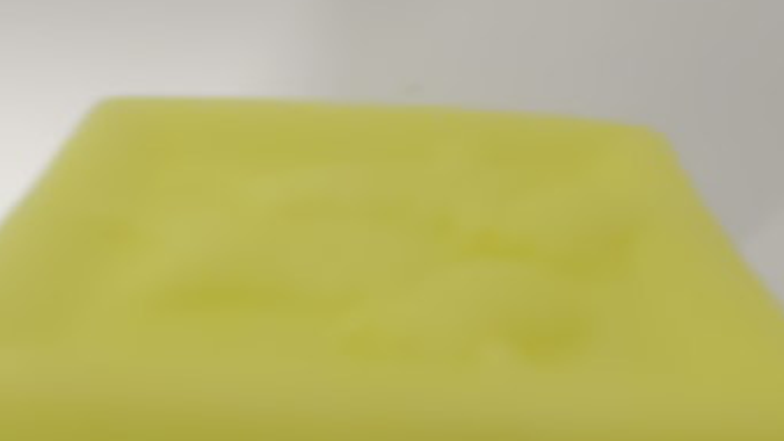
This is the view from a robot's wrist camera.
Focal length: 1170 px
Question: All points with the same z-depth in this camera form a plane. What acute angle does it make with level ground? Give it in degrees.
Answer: roughly 23 deg

